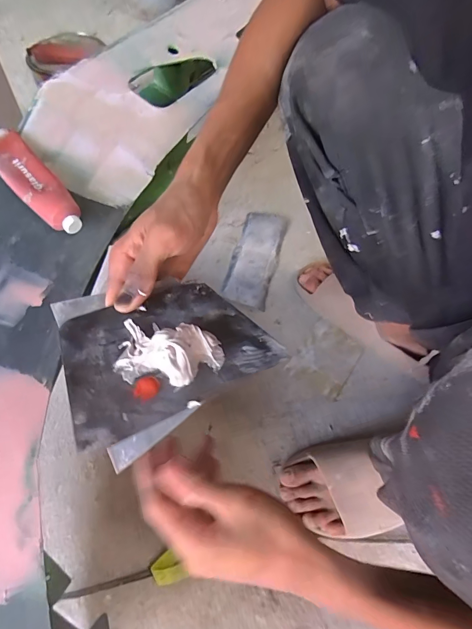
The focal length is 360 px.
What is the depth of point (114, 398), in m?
0.23
